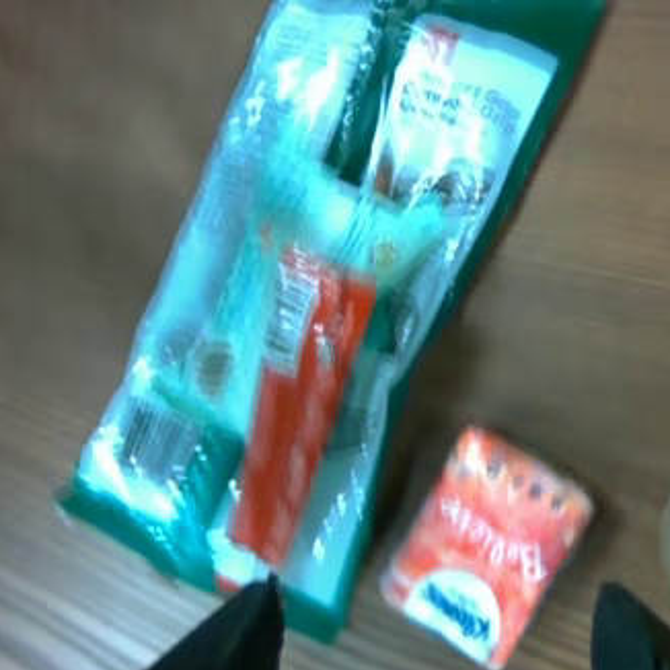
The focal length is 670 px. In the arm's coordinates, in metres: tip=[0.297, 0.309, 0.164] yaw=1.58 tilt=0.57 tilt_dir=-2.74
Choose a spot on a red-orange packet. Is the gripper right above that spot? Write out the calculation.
Red-orange packet: pixel (498, 527)
Where the gripper would land: (534, 505)
Error right in the image ≈ -0.013 m
Error up in the image ≈ -0.008 m
Image right, in the arm's axes = (cos(yaw), sin(yaw)) = (cos(1.58), sin(1.58)) = (-0.009, 1.000)
Image up, in the arm's axes = (-sin(yaw), cos(yaw)) = (-1.000, -0.009)
Move = error right × image right + error up × image up = -0.013 × (-0.009, 1.000) + (-0.008) × (-1.000, -0.009) = (0.008, -0.013) m
Goal = tip + move = (0.297, 0.309) + (0.008, -0.013) = (0.305, 0.296) m
Distance to move = √(0.008² + (-0.013)²) = 0.015 m
Lined up (within 0.02 m)? 0.015 < 0.02, so yes
